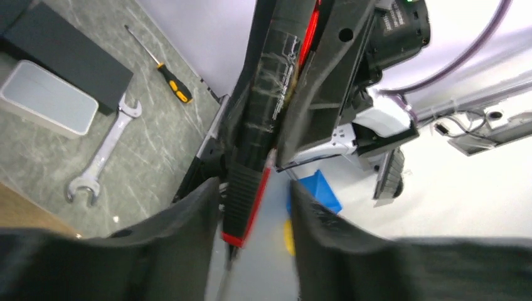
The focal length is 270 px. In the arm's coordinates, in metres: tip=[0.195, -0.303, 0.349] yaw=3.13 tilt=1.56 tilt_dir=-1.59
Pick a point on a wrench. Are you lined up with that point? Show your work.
Wrench: pixel (85, 181)
Spot straight below the gripper: (19, 271)
Offset right in the image ≈ 0.018 m
Offset up in the image ≈ 0.127 m
Image right, in the arm's axes = (cos(yaw), sin(yaw)) = (cos(3.13), sin(3.13)) = (-1.000, 0.012)
Image up, in the arm's axes = (-sin(yaw), cos(yaw)) = (-0.012, -1.000)
Move = offset right * image right + offset up * image up = 0.018 * (-1.000, 0.012) + 0.127 * (-0.012, -1.000) = (-0.020, -0.127) m
New position = tip + move = (0.195, -0.303) + (-0.020, -0.127) = (0.175, -0.430) m
Distance to move = sqrt((-0.020)^2 + (-0.127)^2) = 0.129 m
Lined up (within 0.02 m)? 0.129 >= 0.02, so no
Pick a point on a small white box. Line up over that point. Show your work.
Small white box: pixel (39, 97)
Spot straight below the gripper: (19, 271)
Offset right in the image ≈ -0.085 m (measured in the arm's xy plane; from this camera angle, the point appears right of the landing spot)
Offset up in the image ≈ 0.197 m
Image right, in the arm's axes = (cos(yaw), sin(yaw)) = (cos(3.13), sin(3.13)) = (-1.000, 0.012)
Image up, in the arm's axes = (-sin(yaw), cos(yaw)) = (-0.012, -1.000)
Move = offset right * image right + offset up * image up = -0.085 * (-1.000, 0.012) + 0.197 * (-0.012, -1.000) = (0.083, -0.198) m
New position = tip + move = (0.195, -0.303) + (0.083, -0.198) = (0.278, -0.501) m
Distance to move = sqrt(0.083^2 + (-0.198)^2) = 0.215 m
Already lined up (within 0.02 m)? 0.215 >= 0.02, so no
